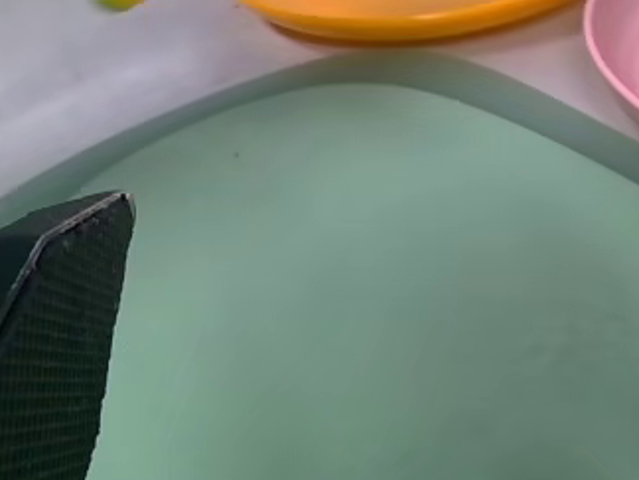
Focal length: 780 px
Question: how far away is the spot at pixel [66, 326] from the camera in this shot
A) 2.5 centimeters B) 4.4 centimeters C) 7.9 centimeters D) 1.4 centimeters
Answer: C)

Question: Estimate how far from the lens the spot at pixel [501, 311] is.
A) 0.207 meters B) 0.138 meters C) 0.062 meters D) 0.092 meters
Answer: A)

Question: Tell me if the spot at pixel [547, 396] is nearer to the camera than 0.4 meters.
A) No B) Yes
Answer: B)

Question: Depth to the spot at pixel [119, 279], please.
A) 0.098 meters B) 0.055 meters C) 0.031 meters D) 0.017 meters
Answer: A)

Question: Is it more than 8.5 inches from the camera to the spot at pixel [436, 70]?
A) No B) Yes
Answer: B)

